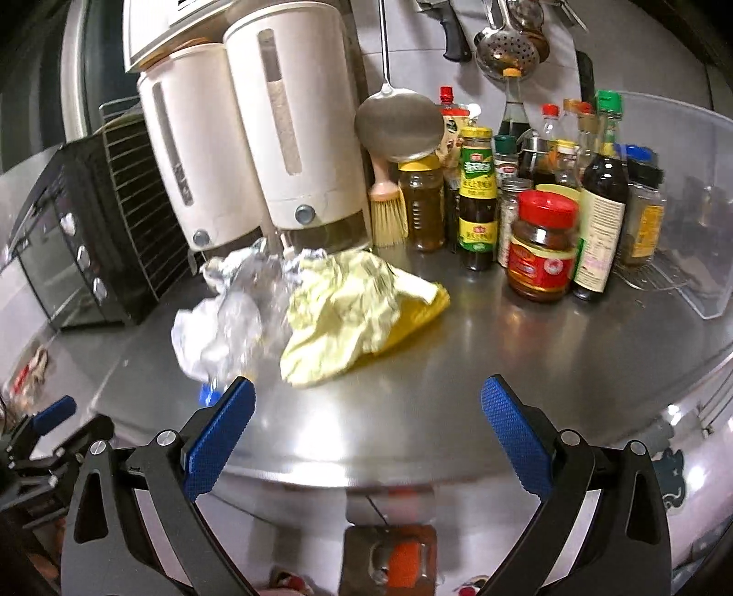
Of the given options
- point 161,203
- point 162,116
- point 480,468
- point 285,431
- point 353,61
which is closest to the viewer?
point 480,468

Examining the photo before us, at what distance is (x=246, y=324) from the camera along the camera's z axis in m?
0.286

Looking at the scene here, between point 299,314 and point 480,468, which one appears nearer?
point 480,468

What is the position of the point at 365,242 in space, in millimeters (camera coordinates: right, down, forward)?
(0, -93, 436)

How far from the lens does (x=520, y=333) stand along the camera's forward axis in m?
0.252

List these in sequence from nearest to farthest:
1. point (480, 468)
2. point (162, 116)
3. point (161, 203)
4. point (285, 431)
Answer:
point (480, 468) → point (285, 431) → point (162, 116) → point (161, 203)

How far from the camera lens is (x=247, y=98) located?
0.886 ft

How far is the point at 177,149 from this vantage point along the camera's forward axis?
0.941 ft

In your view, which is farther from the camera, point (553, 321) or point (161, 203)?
point (161, 203)

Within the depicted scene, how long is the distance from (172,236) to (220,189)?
0.710ft

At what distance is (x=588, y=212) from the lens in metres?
0.219

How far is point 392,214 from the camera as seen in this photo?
412 mm

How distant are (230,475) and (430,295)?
236 mm

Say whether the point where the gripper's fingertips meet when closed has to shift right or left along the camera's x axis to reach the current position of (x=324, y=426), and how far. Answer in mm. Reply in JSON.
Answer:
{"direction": "left", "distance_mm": 34}

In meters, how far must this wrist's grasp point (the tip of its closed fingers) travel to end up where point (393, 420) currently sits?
0.098

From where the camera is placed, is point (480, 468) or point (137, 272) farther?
point (137, 272)

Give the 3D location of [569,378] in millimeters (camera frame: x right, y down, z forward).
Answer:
(183, 68, 197)

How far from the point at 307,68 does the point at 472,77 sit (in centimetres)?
30.8

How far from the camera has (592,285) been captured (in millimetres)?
250

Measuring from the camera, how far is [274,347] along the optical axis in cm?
29.3

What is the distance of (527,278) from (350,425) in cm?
23.4

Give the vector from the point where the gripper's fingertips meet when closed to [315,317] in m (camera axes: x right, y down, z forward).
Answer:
(-0.040, -0.024, 0.086)

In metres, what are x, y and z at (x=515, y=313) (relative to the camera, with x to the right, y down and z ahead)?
(0.164, 0.013, 0.277)

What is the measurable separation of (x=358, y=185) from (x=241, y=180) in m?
0.179

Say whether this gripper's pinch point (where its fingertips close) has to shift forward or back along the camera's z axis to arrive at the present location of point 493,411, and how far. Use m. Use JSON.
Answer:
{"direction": "back", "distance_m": 0.033}

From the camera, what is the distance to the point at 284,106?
268mm

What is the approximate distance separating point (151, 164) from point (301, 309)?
0.450 m
